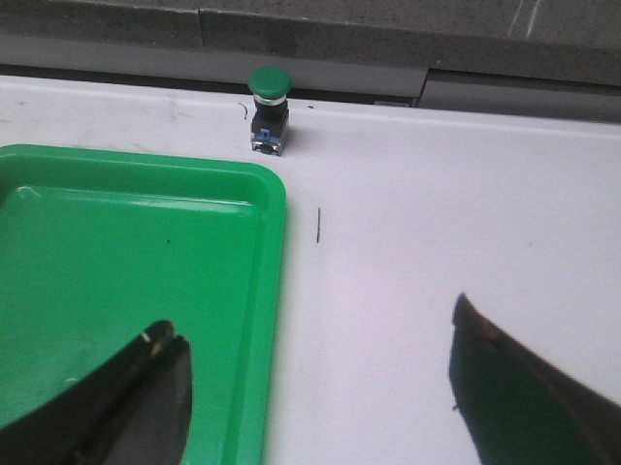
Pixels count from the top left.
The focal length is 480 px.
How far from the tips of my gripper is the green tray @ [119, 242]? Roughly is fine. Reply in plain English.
Estimated at 0.32 meters.
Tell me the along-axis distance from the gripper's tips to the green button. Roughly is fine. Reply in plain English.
0.33 meters.
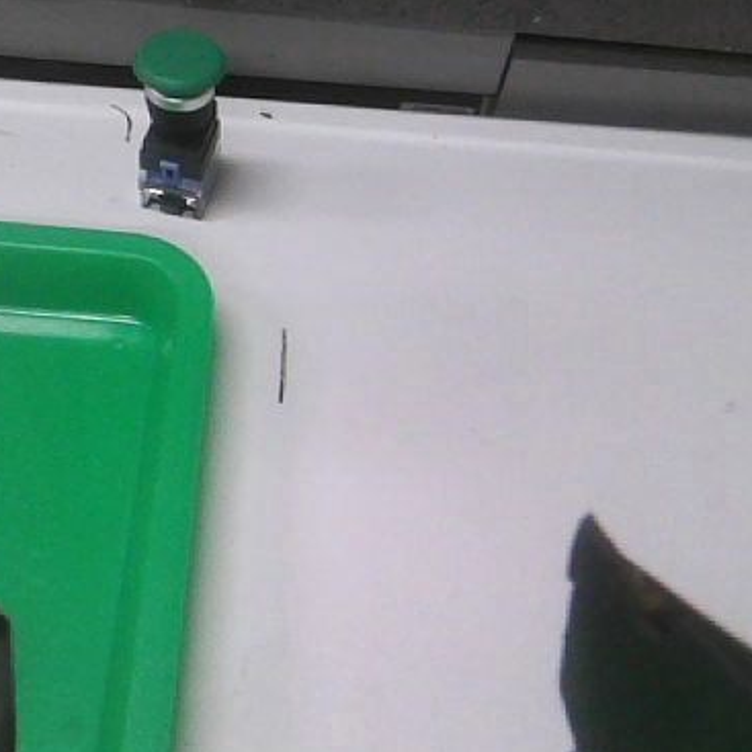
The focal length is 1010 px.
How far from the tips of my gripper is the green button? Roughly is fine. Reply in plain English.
Estimated at 0.34 meters.
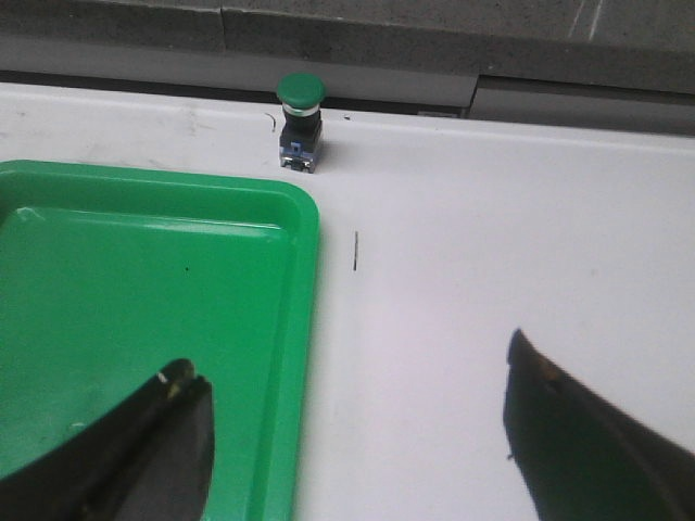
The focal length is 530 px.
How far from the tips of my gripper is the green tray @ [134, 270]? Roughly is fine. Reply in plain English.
Estimated at 0.32 meters.
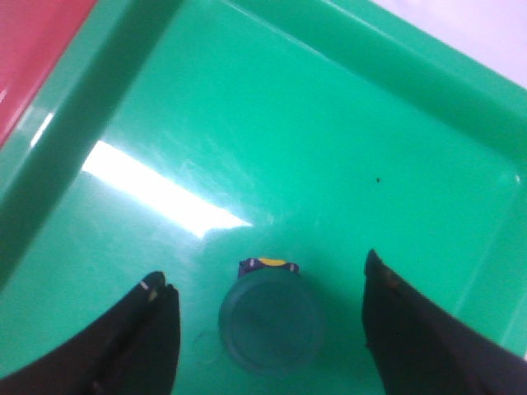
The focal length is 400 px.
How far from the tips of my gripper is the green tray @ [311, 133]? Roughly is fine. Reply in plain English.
Estimated at 0.13 meters.
